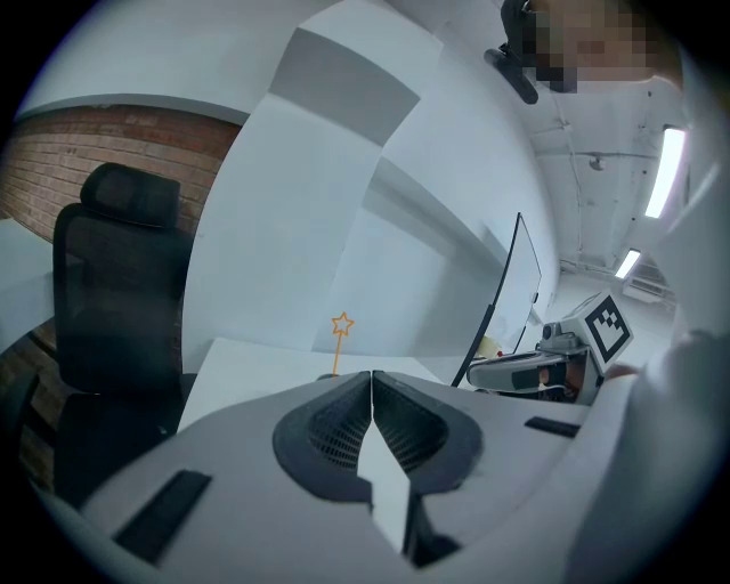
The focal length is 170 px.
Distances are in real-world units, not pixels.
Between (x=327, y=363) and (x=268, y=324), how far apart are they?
218mm

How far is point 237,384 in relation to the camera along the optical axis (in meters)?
0.284

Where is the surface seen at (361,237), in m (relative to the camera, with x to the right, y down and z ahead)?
(-0.022, -0.220, 0.724)

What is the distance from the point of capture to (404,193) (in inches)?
28.78

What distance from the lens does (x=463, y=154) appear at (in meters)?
0.676

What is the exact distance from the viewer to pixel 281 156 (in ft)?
1.219

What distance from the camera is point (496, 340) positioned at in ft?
3.044

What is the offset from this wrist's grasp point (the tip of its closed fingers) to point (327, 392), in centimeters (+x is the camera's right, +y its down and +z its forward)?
(-2.7, 0.0, -3.1)

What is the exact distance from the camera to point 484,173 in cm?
78.2

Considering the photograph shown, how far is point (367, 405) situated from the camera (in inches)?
3.87

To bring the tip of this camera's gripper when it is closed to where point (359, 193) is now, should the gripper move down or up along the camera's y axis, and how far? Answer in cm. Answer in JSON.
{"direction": "up", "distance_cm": 34.9}

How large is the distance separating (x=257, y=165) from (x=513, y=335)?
6.085 feet

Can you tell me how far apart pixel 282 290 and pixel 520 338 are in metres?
1.945

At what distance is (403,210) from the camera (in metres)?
0.780

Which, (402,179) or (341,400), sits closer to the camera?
(341,400)

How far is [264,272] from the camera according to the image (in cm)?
43.1

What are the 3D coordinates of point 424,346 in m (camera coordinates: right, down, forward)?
(0.399, 0.392, 1.104)

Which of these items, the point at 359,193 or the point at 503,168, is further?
the point at 503,168

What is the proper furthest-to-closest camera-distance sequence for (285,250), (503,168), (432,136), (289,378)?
(503,168) > (432,136) > (285,250) > (289,378)

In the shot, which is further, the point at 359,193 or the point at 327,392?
the point at 359,193

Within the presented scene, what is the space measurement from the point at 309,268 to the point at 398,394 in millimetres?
456

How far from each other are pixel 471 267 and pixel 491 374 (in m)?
1.202

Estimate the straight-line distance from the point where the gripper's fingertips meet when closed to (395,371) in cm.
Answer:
57.0

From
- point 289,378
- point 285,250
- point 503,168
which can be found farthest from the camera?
point 503,168

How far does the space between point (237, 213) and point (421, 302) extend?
94.2 centimetres

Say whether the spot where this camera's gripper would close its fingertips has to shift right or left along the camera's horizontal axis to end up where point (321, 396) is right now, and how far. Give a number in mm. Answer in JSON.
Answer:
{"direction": "left", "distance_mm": 30}

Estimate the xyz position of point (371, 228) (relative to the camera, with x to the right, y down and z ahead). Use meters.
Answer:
(0.023, -0.266, 0.735)
